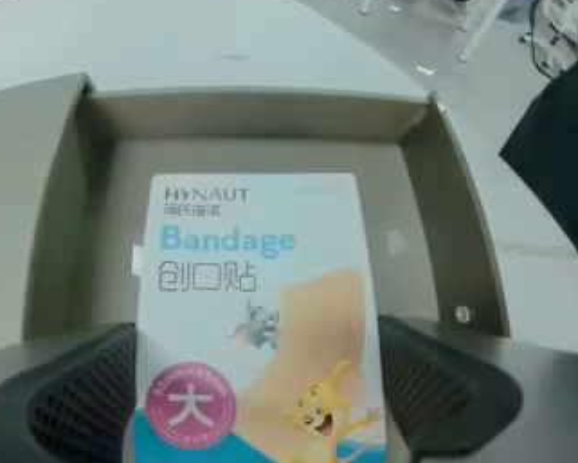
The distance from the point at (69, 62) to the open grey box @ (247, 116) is 17.1cm.
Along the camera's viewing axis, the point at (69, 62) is 14.8cm out.
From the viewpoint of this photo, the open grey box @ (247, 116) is 12.4cm away.
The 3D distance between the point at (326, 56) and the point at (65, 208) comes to 19.2cm.
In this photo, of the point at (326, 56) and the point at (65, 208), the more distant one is the point at (326, 56).
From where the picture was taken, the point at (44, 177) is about 7.5cm away.
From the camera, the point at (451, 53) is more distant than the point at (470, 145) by 126.0cm.
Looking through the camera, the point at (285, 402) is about 7.7cm away.
